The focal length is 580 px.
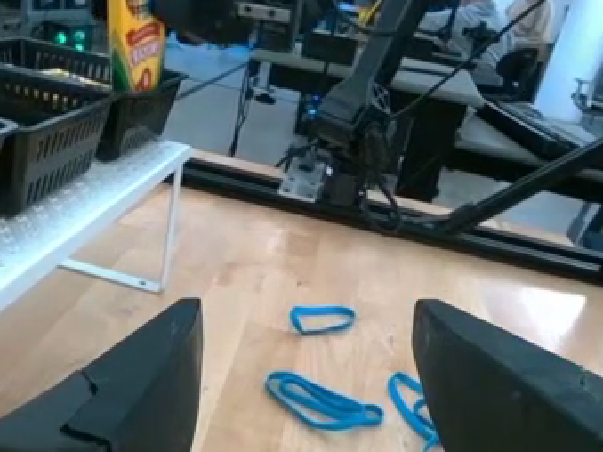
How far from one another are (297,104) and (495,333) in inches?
46.02

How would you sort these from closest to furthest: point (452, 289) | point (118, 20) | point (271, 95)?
point (118, 20) < point (452, 289) < point (271, 95)

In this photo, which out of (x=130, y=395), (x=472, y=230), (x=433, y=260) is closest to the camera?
(x=130, y=395)

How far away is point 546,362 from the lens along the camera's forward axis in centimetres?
8.0

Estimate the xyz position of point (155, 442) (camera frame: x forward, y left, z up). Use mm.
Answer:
(73, 19, -28)

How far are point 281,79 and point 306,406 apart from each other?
0.858 meters

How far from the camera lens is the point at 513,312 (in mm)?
633

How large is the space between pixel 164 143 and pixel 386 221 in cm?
37.6

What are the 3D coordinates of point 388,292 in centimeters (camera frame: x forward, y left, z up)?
(60.8, -8.9, -6.9)

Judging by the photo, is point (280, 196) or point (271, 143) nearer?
point (280, 196)

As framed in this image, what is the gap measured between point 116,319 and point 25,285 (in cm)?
21.9

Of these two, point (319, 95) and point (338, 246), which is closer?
point (338, 246)

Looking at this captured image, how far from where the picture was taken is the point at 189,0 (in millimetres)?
423

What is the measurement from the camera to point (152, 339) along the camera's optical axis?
8.5 cm

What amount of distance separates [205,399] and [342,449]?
0.322 feet

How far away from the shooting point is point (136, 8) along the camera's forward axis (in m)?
0.375

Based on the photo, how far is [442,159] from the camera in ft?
3.707

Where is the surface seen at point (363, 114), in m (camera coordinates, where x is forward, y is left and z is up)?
(0.714, -0.075, 0.137)

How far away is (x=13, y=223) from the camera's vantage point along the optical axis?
0.899 feet

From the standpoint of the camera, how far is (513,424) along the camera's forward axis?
0.076m

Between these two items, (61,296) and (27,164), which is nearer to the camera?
(27,164)

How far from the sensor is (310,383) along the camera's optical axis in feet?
1.409
